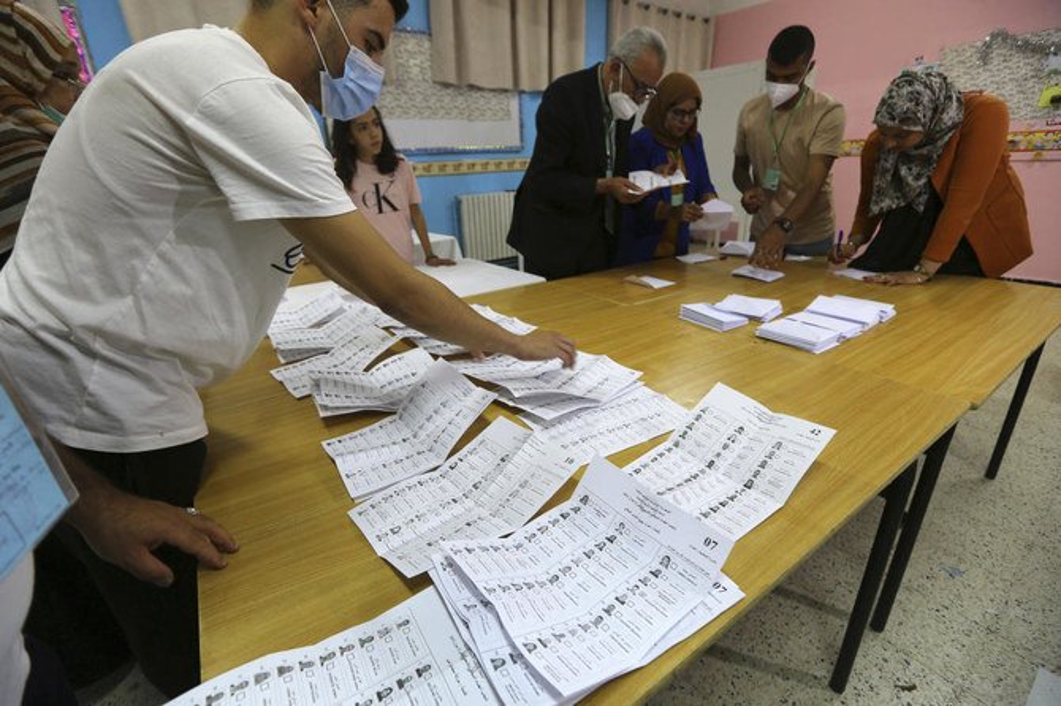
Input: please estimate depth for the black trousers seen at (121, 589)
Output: Depth: 0.87 m.
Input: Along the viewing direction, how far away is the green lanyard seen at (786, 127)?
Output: 2.00 m from the camera.
